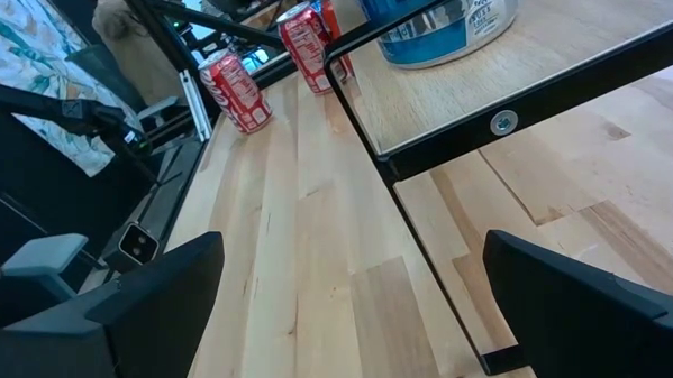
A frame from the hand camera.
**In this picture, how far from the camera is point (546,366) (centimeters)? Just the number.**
8.2

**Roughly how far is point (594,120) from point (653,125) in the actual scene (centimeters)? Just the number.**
3.5

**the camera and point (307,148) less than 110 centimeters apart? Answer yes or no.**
Yes

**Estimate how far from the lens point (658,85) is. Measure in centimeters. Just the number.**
28.1

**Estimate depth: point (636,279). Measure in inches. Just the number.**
7.6

